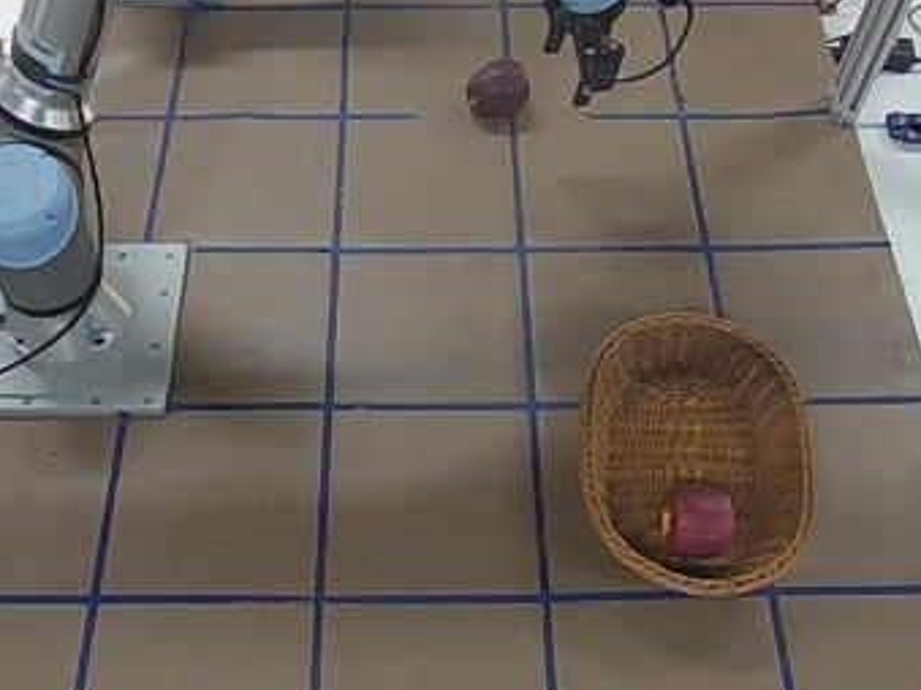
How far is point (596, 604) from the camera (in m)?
1.06
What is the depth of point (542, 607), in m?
1.06
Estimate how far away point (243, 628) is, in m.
1.05
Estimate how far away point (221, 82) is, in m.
1.45
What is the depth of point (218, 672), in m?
1.02
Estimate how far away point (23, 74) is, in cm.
104.7
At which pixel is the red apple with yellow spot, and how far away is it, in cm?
(696, 525), 100.8 cm
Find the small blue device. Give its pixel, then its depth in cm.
(900, 126), 148.7 cm
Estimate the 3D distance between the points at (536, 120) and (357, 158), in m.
0.26
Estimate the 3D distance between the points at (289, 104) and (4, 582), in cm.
77.9
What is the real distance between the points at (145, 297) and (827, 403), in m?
0.83
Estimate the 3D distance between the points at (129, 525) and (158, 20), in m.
0.85
